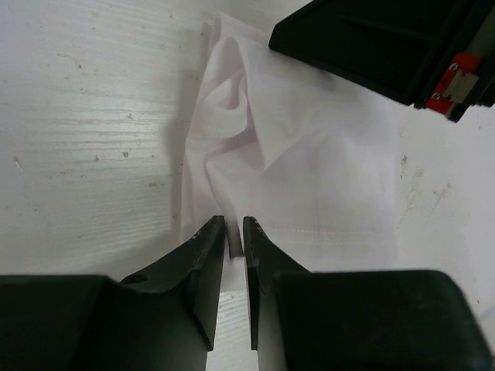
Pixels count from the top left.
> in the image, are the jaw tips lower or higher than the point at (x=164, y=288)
higher
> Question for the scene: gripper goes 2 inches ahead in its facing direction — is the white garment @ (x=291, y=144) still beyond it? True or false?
true
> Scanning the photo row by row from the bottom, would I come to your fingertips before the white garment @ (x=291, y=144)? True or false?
true
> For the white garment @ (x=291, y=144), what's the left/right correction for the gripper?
37 millimeters to the right
